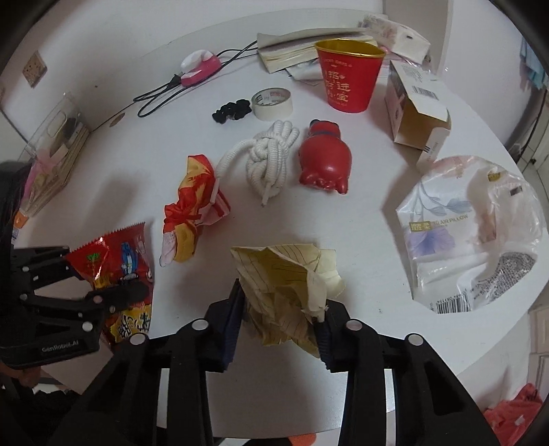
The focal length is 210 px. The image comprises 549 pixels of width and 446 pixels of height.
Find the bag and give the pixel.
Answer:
[474, 233]

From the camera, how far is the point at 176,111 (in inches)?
10.75

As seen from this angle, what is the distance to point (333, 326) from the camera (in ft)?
0.254

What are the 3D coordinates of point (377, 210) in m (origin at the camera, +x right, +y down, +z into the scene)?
(0.082, -0.017, 0.152)

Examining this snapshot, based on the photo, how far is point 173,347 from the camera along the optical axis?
6.2 cm

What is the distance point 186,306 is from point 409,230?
0.174 m

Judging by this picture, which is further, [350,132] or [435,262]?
[350,132]

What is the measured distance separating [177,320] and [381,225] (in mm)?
173

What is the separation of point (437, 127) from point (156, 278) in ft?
0.889

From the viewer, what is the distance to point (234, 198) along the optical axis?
0.178 metres

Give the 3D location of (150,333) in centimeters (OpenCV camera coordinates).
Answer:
(-10.1, 8.4, 13.9)

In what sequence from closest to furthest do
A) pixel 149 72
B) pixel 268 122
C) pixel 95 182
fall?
pixel 268 122 → pixel 95 182 → pixel 149 72

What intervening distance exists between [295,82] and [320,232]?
0.240m

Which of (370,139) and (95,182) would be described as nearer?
(370,139)

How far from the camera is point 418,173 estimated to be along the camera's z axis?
159mm

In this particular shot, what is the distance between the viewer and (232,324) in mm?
83

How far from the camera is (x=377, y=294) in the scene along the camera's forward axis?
12.7cm

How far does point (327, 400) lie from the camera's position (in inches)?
4.06
